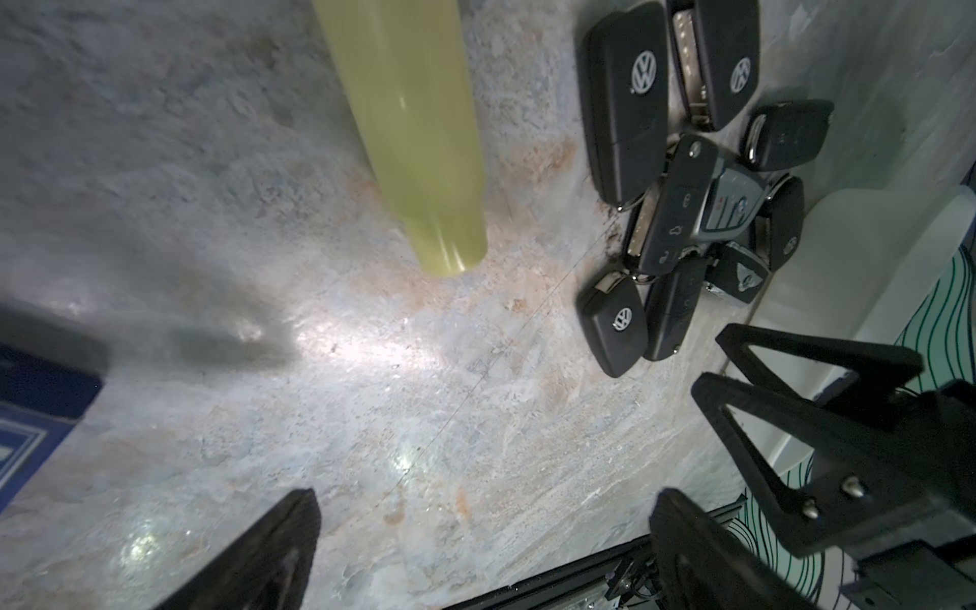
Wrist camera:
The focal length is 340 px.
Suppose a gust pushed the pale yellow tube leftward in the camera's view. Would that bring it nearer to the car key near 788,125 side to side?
no
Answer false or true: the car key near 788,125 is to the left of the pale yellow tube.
false
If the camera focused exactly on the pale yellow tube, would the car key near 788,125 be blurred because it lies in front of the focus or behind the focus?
behind the focus
